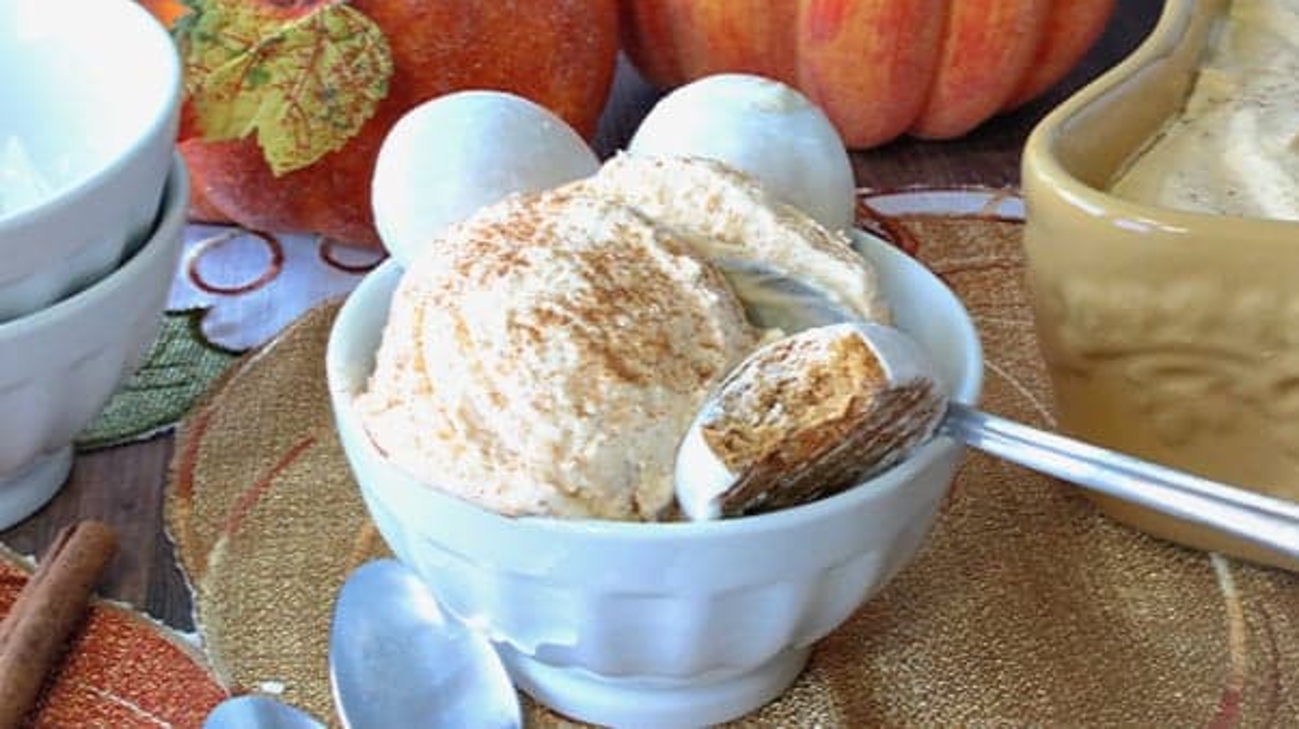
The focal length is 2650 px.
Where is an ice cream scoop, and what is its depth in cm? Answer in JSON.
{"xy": [745, 234], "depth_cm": 54.0}
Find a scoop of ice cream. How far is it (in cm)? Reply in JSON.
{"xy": [551, 359], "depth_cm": 50.0}
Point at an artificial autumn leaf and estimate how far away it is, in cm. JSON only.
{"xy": [279, 59], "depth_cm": 66.7}
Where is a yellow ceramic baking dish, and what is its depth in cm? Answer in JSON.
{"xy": [1263, 296], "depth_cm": 53.9}
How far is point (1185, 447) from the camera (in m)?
0.572
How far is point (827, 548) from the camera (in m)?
0.499
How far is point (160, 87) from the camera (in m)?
0.578
